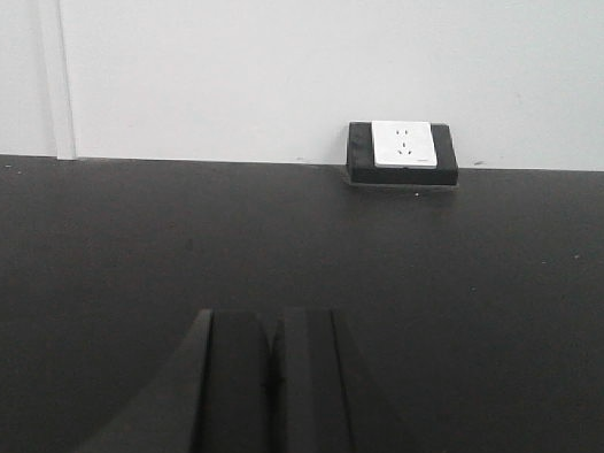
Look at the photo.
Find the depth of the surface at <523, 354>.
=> 43.6 centimetres
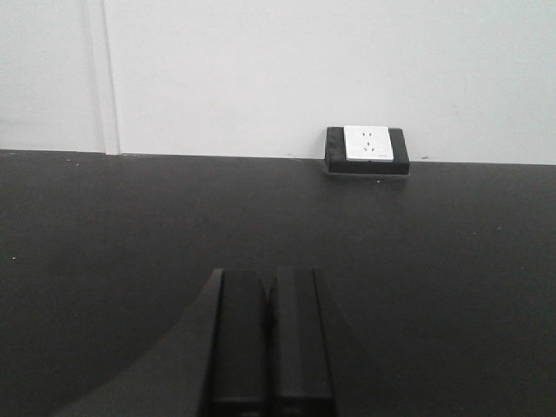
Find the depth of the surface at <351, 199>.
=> 66.0 centimetres
